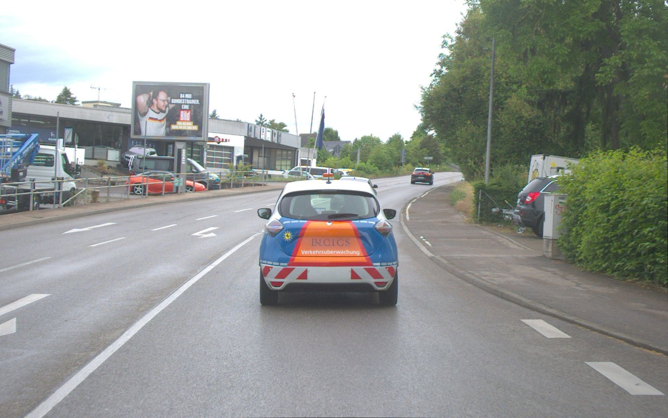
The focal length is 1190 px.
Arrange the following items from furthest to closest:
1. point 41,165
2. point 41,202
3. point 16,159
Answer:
point 41,165, point 41,202, point 16,159

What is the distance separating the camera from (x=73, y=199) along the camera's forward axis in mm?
38024

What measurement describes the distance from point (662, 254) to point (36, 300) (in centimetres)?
870

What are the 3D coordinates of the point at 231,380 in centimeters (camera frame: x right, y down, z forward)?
(-78, 136, 930)

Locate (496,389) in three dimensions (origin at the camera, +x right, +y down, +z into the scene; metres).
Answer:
(1.23, 1.37, 8.89)

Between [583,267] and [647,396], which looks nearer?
[647,396]

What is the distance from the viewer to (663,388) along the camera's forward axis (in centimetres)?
903

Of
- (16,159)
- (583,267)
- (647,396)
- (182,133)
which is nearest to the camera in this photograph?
(647,396)

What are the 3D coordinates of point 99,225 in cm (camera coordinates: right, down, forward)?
(-609, 54, 3121)

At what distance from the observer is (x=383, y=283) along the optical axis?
13.6m

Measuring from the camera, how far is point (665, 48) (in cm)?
3431

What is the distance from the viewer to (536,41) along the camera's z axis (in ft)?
124

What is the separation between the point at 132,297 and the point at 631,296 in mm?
6553

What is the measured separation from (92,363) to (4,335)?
2.13 m

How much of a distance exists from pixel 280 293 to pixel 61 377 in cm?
457

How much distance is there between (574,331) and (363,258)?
270 centimetres

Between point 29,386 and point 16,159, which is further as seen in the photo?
point 16,159

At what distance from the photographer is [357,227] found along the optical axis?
45.3 feet

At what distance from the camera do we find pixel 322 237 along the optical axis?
540 inches

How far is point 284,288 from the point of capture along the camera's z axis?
45.0 feet

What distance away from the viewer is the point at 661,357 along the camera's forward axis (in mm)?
10501

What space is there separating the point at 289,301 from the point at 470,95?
176 ft

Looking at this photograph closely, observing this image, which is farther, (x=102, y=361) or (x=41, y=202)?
(x=41, y=202)
